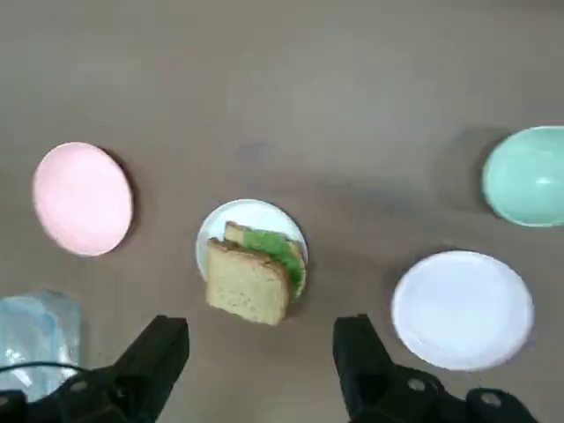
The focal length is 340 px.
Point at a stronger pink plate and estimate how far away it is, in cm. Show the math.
Position in the image: (83, 202)
Opposite edges: (82, 143), (82, 255)
Size in the image = 255 − 143 = 112 px
True size ≈ 19.8 cm
Depth = focal length × true size / size in the image = 340 × 19.8 / 112 = 60.1 cm
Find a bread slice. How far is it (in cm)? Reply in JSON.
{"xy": [248, 285], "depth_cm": 49.4}
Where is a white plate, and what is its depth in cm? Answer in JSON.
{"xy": [463, 310], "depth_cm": 49.4}
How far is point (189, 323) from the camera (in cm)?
61.7
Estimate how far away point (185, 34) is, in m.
0.526
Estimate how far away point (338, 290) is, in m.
0.542
